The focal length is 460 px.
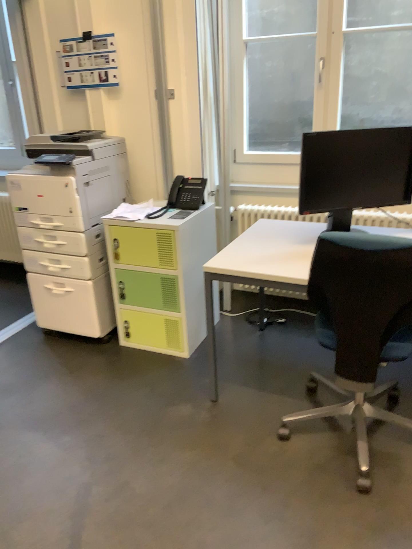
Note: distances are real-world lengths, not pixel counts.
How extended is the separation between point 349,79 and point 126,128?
8.48 ft

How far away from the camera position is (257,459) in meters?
1.91

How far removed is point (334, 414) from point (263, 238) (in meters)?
0.89

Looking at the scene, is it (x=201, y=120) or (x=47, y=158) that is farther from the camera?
(x=201, y=120)

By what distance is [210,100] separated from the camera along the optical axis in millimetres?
2951

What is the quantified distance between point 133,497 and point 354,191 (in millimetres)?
1619

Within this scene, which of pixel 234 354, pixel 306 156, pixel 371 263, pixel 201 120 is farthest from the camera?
pixel 201 120

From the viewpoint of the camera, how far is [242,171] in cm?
324

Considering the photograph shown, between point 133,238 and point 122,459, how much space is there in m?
1.14

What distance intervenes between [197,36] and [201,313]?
5.49ft

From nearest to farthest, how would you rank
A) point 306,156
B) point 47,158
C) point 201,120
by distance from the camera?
point 306,156
point 47,158
point 201,120

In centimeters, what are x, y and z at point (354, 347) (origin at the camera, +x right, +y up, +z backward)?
(56, -30, -172)

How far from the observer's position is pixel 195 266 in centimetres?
267

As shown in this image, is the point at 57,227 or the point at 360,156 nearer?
the point at 360,156

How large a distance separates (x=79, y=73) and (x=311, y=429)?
8.14 ft

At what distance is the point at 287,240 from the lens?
2.25m

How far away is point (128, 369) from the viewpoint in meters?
2.58

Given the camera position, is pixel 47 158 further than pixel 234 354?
No

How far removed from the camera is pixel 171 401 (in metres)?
2.30

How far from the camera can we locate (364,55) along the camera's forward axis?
14.1ft

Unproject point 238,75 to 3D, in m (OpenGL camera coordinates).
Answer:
(0.22, 1.28, -3.04)

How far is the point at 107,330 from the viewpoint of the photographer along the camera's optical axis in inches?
114

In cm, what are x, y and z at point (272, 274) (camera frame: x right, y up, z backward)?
(28, -2, -188)
